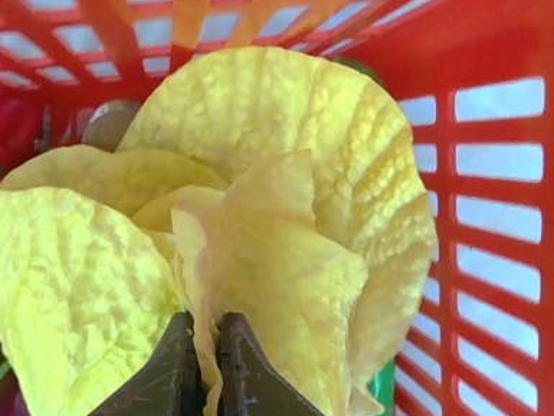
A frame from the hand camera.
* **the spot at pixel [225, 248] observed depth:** 14.3 centimetres.
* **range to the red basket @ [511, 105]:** 15.2 centimetres.
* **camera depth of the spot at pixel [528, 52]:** 14.3 centimetres.
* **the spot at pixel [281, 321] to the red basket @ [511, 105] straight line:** 7.5 centimetres.
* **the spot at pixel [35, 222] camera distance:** 14.4 centimetres.
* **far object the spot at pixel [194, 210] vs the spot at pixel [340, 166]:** The spot at pixel [340, 166].
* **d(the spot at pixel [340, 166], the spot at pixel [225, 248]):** 4.4 centimetres.
